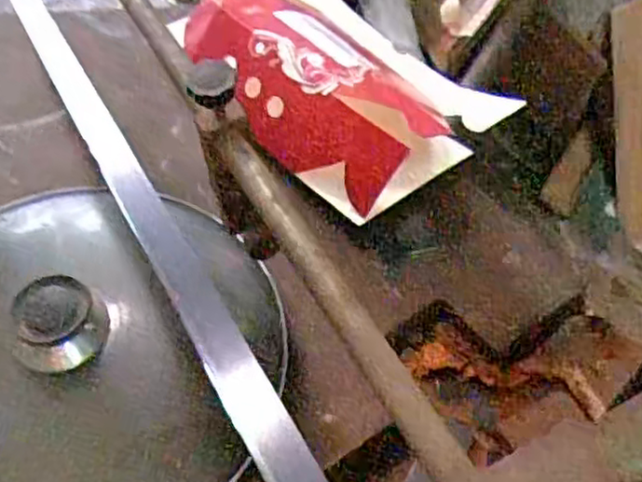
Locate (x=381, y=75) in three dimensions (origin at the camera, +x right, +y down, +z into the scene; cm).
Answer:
(4.6, -12.5, 53.3)

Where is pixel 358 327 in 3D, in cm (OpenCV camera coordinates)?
(1.6, 3.7, 30.4)

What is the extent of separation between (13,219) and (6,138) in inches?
3.53

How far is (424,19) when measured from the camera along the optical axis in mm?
1284

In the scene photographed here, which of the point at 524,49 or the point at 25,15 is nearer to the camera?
the point at 25,15

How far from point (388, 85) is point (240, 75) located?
11.1 cm

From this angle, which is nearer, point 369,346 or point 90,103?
point 369,346

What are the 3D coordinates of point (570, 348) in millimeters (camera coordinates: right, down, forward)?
(157, 67, 458)

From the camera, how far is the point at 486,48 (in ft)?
4.457

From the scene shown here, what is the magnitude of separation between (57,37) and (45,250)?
205 mm

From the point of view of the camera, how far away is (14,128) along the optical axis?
54.9 centimetres

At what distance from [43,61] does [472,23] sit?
0.910m

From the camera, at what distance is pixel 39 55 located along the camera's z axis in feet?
1.919

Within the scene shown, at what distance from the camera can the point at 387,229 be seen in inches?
19.49

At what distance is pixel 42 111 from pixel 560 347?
16.71 inches

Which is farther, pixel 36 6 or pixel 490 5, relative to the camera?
pixel 490 5

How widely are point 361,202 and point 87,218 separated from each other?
0.648 feet

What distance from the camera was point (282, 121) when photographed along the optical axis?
20.20 inches

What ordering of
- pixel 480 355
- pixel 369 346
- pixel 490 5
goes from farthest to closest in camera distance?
1. pixel 490 5
2. pixel 480 355
3. pixel 369 346

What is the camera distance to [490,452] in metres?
0.431

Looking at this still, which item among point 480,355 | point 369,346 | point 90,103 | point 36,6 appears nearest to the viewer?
point 369,346

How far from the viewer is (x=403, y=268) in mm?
487

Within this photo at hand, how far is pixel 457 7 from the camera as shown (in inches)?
50.13
